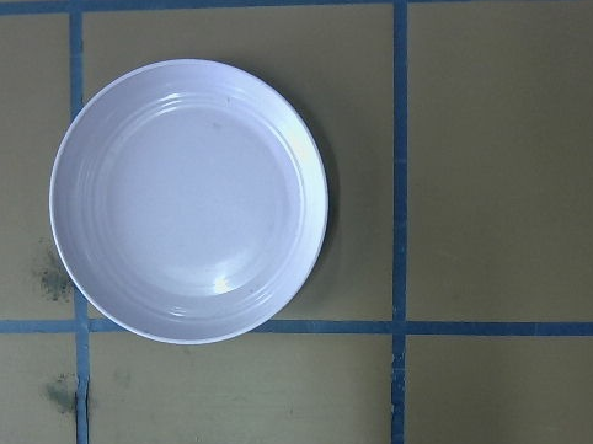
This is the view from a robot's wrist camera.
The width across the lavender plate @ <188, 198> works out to 198 mm.
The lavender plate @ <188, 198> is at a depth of 421 mm.
